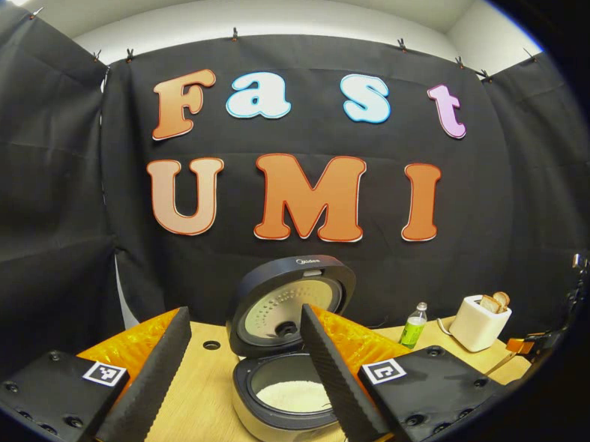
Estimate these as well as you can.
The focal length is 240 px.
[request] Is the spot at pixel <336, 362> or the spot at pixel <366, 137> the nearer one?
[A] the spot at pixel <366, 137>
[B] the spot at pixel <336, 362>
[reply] [B] the spot at pixel <336, 362>
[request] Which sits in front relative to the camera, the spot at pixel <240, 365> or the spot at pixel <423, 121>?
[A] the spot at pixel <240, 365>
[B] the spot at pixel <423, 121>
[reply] [A] the spot at pixel <240, 365>
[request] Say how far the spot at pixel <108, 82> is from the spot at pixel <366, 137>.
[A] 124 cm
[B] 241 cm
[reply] [A] 124 cm
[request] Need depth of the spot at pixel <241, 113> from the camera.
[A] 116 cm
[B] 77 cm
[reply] [B] 77 cm
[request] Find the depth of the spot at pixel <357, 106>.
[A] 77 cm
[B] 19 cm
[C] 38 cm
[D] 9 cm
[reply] [A] 77 cm
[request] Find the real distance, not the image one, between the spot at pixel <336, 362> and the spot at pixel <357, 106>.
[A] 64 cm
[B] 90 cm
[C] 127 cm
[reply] [B] 90 cm
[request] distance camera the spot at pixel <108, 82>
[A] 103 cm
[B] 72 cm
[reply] [B] 72 cm
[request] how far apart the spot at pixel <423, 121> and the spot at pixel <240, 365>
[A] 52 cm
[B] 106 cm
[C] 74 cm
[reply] [B] 106 cm
